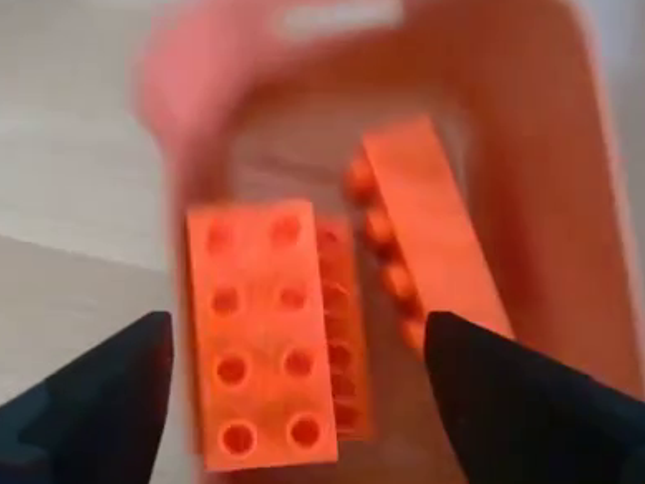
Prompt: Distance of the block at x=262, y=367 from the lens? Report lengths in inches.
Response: 5.3in

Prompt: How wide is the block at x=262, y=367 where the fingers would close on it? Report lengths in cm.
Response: 3.3cm

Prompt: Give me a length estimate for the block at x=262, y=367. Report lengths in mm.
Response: 65mm

